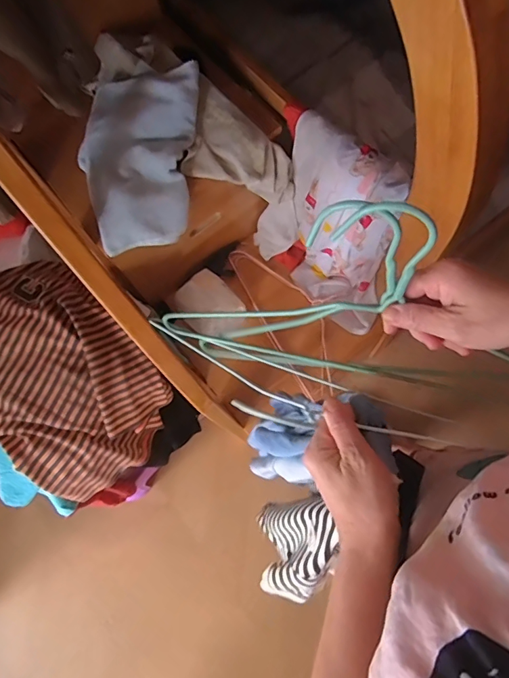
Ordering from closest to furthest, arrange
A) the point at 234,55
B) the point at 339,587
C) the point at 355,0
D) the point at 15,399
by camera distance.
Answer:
the point at 339,587
the point at 15,399
the point at 234,55
the point at 355,0

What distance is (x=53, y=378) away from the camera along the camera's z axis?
0.772 meters

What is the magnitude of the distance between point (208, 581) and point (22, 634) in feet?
1.480

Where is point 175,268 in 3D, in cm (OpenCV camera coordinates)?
(-17.1, -15.3, 98.8)

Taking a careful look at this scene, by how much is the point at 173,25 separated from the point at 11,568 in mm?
1278

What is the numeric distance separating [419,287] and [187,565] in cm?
106.3

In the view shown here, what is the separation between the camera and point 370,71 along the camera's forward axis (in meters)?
1.067

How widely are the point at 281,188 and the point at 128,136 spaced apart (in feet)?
0.950

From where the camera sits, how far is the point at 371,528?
1.021ft

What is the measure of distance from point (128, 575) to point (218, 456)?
1.212ft

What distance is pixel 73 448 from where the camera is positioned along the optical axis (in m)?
0.777

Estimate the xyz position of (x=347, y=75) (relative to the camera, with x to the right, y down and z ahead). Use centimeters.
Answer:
(22.9, -64.9, 112.1)

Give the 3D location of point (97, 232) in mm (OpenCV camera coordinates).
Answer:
(-269, -182, 779)

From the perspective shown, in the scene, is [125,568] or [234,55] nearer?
[234,55]

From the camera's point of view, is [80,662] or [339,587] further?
[80,662]

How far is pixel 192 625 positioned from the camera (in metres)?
1.118

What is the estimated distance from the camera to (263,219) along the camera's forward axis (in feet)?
3.357

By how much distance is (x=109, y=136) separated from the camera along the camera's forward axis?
79.8 cm

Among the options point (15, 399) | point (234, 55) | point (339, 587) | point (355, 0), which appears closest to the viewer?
point (339, 587)

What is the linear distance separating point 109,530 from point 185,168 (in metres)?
0.903

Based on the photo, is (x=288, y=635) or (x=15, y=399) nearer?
(x=15, y=399)

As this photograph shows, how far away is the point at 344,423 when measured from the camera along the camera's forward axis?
342mm

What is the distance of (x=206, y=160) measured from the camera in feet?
2.625
